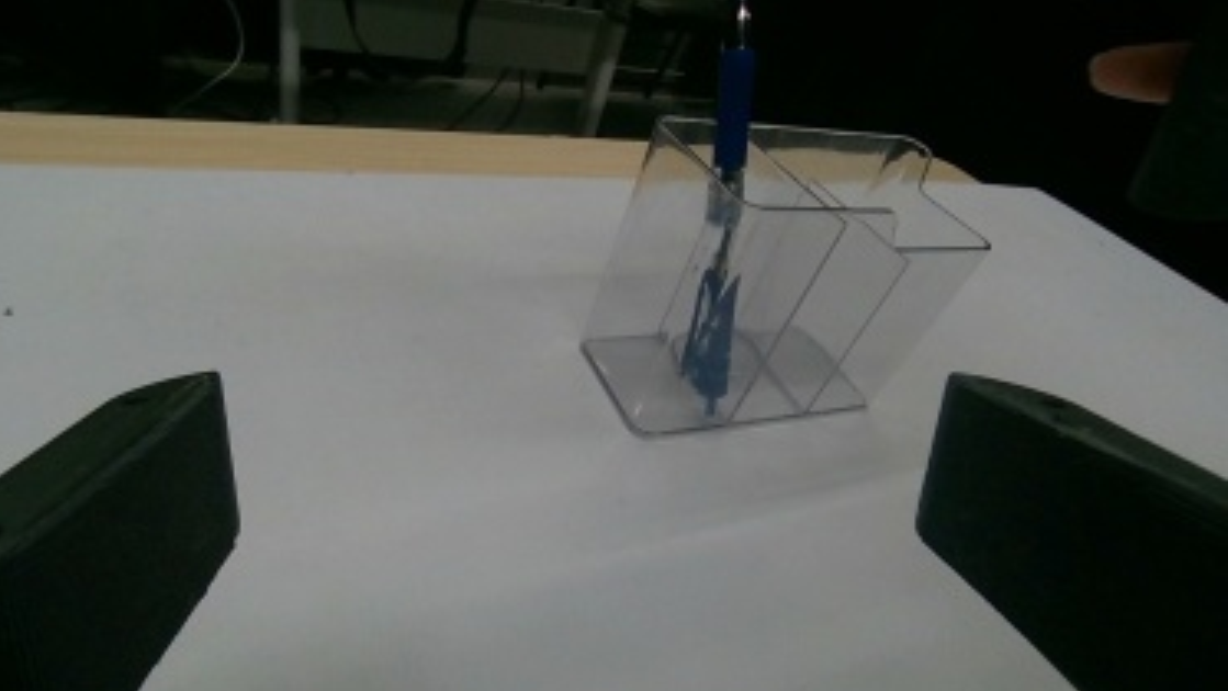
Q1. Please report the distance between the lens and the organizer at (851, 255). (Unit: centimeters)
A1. That's 24 centimeters.

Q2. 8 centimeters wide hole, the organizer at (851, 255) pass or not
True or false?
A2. false

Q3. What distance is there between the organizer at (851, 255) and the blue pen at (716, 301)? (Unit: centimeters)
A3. That's roughly 5 centimeters.

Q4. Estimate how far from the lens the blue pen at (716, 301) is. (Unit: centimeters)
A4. It's roughly 23 centimeters from the lens.

